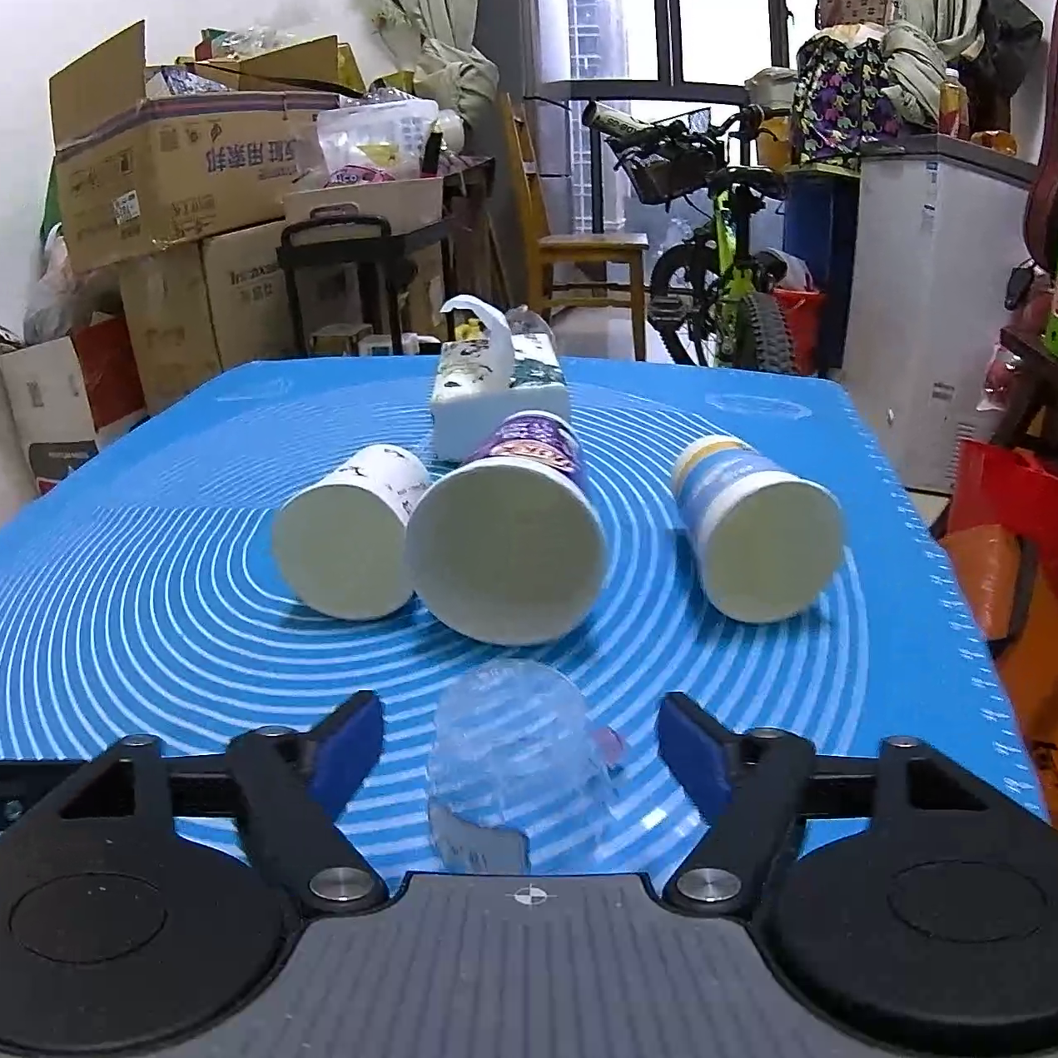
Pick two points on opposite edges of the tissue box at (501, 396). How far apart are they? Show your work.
Actual span ≈ 8.6 cm
Endpoints: (431, 404), (567, 389)
Apparent span = √((567 - 431)² + (404 - 389)²) = 137 px
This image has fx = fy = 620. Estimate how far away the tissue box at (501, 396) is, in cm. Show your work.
Depth = focal length × actual span / apparent span = 620 × 8.6 / 137 = 38.9 cm
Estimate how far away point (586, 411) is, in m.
0.472
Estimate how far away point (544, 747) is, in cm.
16.6
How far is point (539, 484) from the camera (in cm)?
22.5
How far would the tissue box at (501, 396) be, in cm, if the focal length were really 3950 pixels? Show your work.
Depth = focal length × actual span / apparent span = 3950 × 8.6 / 137 = 248.0 cm
